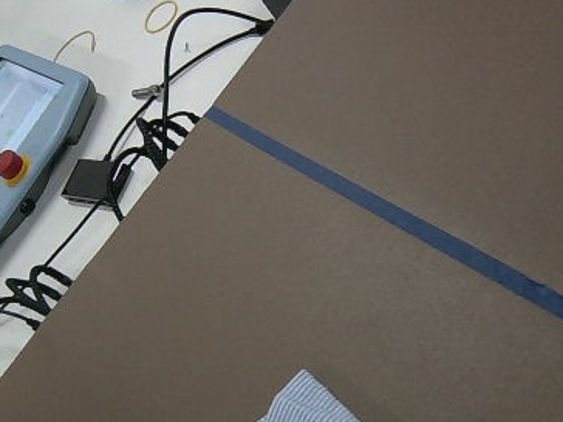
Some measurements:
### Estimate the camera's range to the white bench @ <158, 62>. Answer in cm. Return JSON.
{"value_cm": 76}

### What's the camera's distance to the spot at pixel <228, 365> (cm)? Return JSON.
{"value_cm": 40}

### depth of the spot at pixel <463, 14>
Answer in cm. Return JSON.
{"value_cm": 44}

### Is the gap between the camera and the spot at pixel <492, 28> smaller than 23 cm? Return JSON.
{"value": false}

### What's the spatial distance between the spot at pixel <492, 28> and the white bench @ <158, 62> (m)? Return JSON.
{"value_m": 0.43}

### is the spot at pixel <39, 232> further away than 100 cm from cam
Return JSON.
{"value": false}

